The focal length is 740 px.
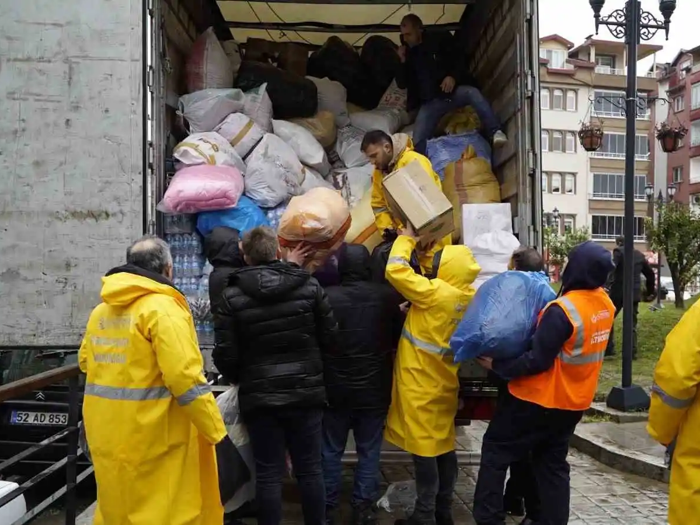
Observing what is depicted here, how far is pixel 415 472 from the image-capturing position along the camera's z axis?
13.3 ft

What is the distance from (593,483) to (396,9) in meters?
4.31

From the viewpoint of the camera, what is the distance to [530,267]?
3839 millimetres

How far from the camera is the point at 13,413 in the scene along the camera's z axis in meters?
4.71

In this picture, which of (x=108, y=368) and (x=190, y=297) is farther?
(x=190, y=297)

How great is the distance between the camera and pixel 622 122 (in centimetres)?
4575

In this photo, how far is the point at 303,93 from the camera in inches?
238

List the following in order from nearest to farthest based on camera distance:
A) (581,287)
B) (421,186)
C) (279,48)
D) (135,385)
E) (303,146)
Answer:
(135,385)
(581,287)
(421,186)
(303,146)
(279,48)

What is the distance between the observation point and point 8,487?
332cm

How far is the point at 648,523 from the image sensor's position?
14.7 feet

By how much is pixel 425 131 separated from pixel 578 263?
8.53ft

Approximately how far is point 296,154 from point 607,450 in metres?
3.42

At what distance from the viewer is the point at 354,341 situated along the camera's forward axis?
3930mm

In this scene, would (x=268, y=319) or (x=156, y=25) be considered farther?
(x=156, y=25)

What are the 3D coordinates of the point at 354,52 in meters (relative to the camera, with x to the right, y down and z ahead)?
(0.04, -1.89, 6.66)

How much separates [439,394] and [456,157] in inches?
81.9

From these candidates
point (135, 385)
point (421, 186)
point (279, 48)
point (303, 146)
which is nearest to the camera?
point (135, 385)

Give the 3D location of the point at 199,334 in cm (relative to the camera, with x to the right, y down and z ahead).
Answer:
(-93, 44, 458)

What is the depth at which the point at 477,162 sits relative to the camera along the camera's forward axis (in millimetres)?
5282

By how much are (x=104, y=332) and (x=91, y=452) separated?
0.50 m

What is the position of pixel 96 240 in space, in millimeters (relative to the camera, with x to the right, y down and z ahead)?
(-1324, -113, 3898)

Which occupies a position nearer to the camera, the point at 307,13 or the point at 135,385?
the point at 135,385

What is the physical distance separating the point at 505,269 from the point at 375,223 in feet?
2.95
